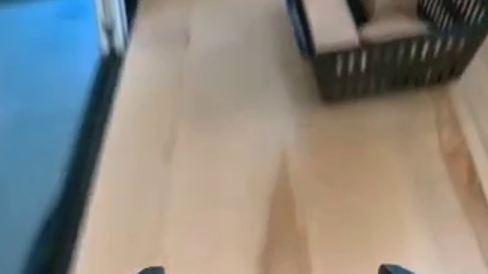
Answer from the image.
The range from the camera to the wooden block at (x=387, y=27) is 0.33 meters.
